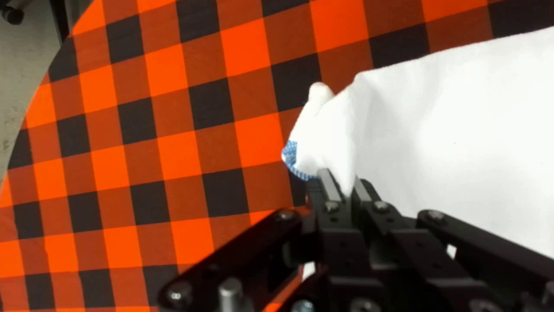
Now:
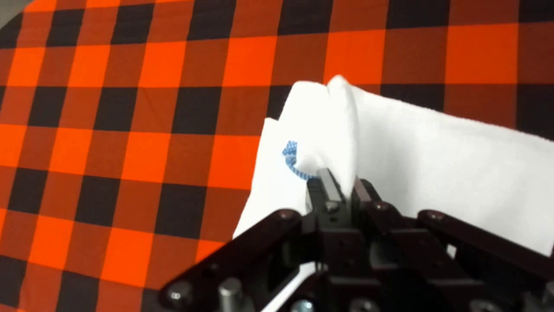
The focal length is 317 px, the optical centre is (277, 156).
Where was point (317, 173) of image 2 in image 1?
moved
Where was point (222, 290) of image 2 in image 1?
on the gripper
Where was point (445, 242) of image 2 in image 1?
on the gripper
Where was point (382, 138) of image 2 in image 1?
[523, 54]
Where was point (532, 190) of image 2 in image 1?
out of view
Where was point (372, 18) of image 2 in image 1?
out of view
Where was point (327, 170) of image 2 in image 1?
moved
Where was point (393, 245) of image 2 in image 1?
on the gripper
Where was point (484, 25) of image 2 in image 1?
out of view
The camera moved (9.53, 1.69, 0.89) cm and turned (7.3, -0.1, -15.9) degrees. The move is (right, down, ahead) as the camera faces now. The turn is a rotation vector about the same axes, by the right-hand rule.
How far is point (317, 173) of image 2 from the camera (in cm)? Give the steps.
Same point in image 1: it moved, so can't triangulate
Estimated depth ≈ 17.4 cm
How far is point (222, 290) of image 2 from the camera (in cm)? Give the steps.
Same point in image 1: it moves with the camera, so can't triangulate
Estimated depth ≈ 8.5 cm
